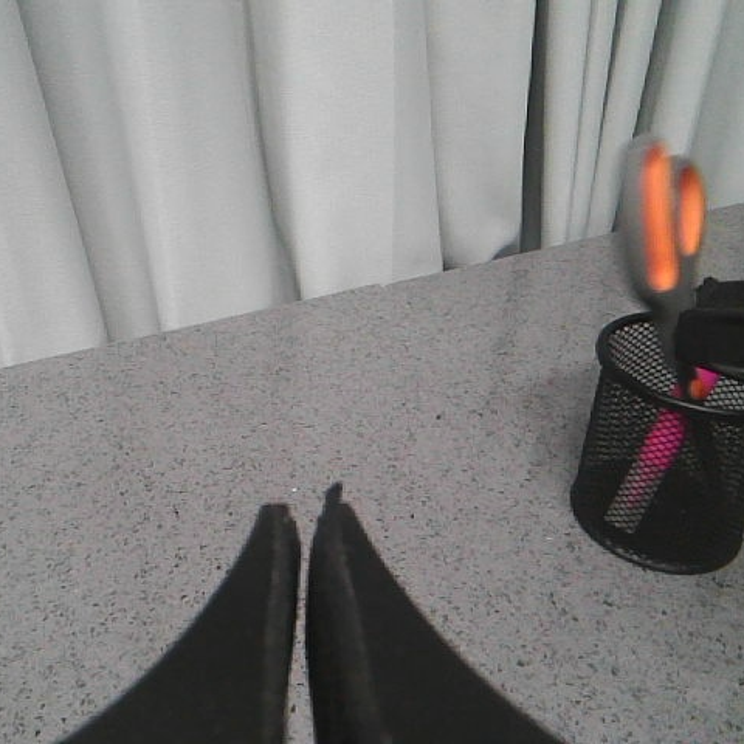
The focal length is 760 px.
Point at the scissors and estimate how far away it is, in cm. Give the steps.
Position in the image: (662, 217)
Opposite edges: (660, 139), (666, 358)
Span in pixels = sqrt((666 - 660)^2 + (358 - 139)^2) = 219 px
Physical span ≈ 9.6 cm
Depth = focal length * physical span / span in pixels = 760 * 9.6 / 219 = 33.3 cm
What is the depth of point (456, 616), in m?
0.350
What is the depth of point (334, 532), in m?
0.100
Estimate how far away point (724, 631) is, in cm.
33.7
